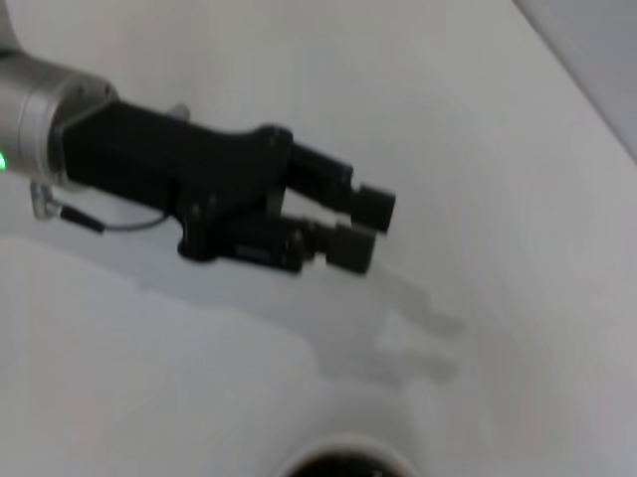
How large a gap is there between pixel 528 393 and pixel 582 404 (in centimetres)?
3.3

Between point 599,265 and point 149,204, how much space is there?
1.029 feet

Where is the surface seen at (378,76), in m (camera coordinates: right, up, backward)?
(0.046, 0.142, -0.524)

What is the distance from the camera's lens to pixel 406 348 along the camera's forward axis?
15.37 inches

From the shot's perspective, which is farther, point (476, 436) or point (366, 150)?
point (366, 150)

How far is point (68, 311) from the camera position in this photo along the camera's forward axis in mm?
400

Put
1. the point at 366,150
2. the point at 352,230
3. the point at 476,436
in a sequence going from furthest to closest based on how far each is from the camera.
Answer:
1. the point at 366,150
2. the point at 476,436
3. the point at 352,230

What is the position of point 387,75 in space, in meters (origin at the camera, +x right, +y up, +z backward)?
(0.054, 0.143, -0.525)

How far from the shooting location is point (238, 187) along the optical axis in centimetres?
25.3

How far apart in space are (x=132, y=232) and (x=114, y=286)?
44 millimetres

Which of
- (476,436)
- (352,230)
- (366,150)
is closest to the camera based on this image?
(352,230)

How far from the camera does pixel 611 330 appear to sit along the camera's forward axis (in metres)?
0.400

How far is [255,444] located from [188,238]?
0.168 metres

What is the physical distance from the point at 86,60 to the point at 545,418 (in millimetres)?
460

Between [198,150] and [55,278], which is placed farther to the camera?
[55,278]

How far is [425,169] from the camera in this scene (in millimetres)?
470

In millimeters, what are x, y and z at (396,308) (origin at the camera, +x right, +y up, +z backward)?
(48, -46, -405)

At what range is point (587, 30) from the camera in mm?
506

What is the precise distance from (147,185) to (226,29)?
0.332 m

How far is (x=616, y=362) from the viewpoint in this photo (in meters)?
0.388

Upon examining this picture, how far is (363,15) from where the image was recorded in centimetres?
56.6

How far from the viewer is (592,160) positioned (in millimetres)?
476

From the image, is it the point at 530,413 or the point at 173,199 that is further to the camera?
the point at 530,413
